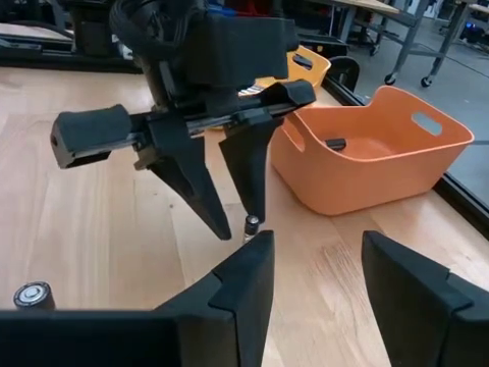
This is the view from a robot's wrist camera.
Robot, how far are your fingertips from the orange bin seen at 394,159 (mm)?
199
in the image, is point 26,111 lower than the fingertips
no
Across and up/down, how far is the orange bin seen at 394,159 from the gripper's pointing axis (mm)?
right by 80 and down by 24
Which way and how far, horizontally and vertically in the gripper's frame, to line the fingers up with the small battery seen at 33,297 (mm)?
left by 131 and down by 48
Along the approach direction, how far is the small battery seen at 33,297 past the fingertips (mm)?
30
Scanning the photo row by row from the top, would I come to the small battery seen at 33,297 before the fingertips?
no
